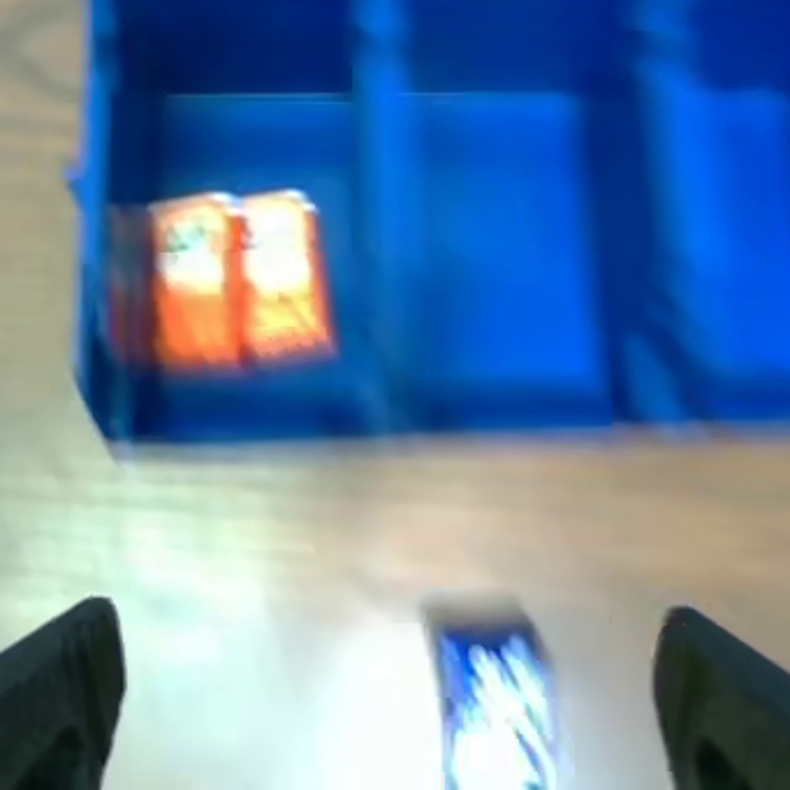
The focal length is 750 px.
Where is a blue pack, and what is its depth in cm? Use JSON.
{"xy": [487, 696], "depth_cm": 26.9}
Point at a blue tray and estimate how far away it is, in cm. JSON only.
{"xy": [529, 232], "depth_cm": 33.0}
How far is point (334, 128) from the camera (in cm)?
33.2
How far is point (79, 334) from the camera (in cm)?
23.0
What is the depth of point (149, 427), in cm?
27.6
